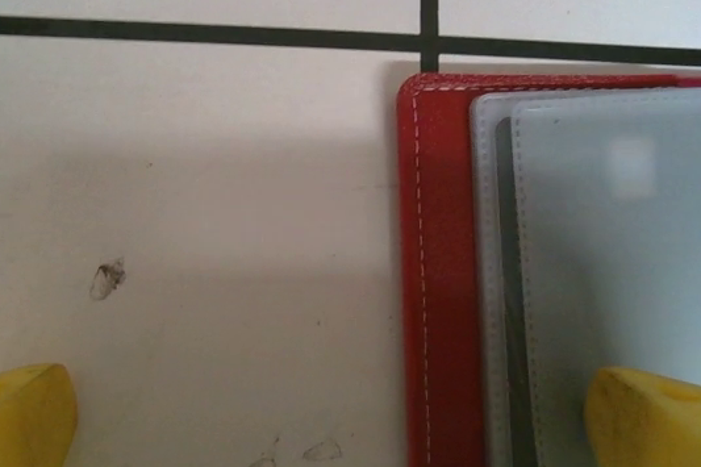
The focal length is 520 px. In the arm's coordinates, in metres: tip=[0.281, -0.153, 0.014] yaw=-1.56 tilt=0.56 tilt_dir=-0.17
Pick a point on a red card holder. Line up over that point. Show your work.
Red card holder: pixel (446, 430)
Where the gripper would land: (325, 381)
Gap right in the image ≈ 0.023 m
Gap up in the image ≈ -0.009 m
Image right, in the arm's axes = (cos(yaw), sin(yaw)) = (cos(-1.56), sin(-1.56)) = (0.011, -1.000)
Image up, in the arm's axes = (-sin(yaw), cos(yaw)) = (1.000, 0.011)
Move = gap right × image right + gap up × image up = 0.023 × (0.011, -1.000) + (-0.009) × (1.000, 0.011) = (-0.009, -0.023) m
Goal = tip + move = (0.281, -0.153) + (-0.009, -0.023) = (0.272, -0.176) m
Distance to move = √((-0.009)² + (-0.023)²) = 0.025 m
Lined up already (within 0.02 m)? 0.025 ≥ 0.02, so no
